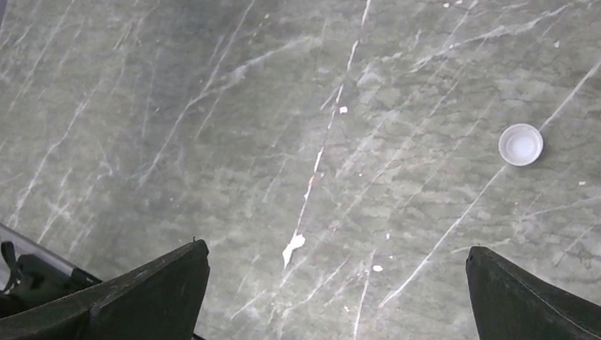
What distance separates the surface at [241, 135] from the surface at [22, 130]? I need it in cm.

About 33.3 cm

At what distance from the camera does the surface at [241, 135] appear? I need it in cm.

About 45.1 cm

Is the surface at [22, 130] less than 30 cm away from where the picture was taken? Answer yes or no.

No

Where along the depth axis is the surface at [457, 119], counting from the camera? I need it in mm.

About 354 mm

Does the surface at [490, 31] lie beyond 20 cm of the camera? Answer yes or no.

Yes

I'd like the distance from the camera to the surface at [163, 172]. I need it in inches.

About 19.5 in

